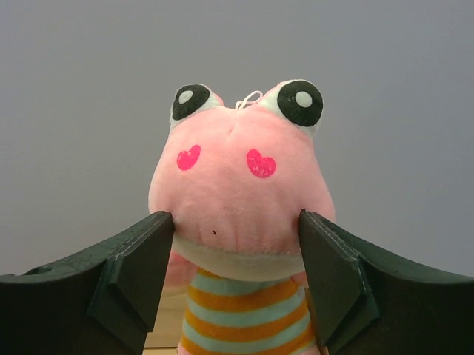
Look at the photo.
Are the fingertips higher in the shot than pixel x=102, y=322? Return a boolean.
true
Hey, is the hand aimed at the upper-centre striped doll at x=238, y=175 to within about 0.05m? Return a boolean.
true
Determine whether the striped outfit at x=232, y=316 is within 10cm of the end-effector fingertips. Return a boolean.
true
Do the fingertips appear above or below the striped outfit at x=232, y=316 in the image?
above
